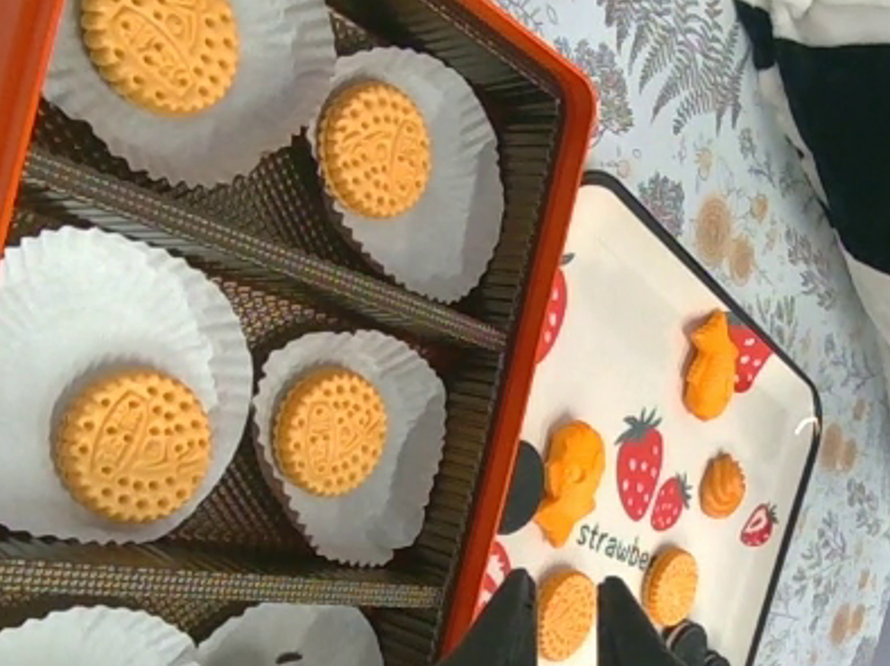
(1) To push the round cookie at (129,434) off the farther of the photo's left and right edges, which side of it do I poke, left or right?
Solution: left
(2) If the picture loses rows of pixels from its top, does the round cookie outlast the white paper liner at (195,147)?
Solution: yes
